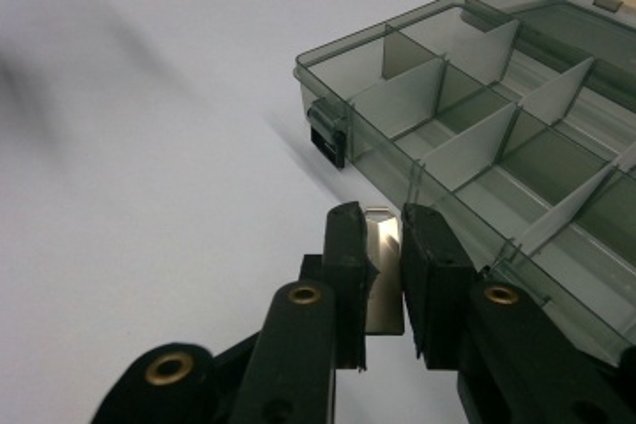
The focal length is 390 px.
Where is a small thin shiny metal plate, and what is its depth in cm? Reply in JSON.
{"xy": [384, 318], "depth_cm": 8.7}
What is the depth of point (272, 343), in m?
0.057
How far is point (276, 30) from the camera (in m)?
0.301
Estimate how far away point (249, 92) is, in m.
0.255
